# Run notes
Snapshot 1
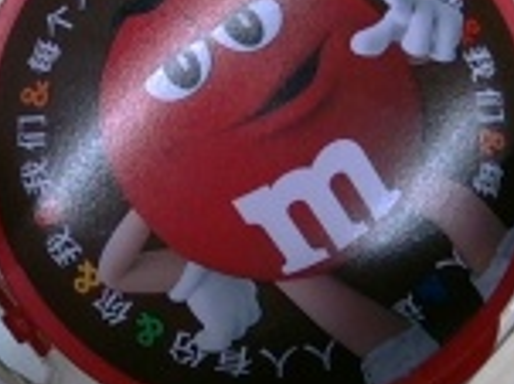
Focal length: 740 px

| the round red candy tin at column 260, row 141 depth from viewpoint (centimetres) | 8.3 |
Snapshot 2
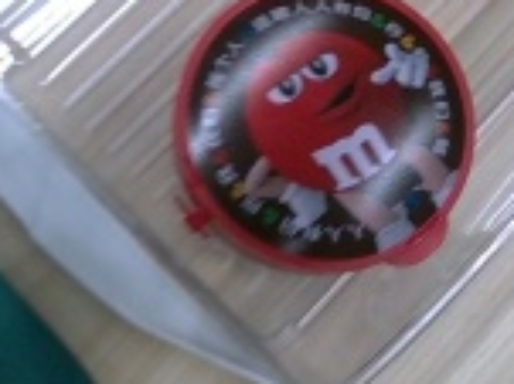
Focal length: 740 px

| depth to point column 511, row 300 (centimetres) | 24.0 |
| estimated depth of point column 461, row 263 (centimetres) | 23.9 |
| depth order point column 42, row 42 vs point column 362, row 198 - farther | point column 42, row 42 |
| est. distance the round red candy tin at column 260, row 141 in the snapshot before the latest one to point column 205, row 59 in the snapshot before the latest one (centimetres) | 1.1 |
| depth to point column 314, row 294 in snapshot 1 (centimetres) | 8.4 |
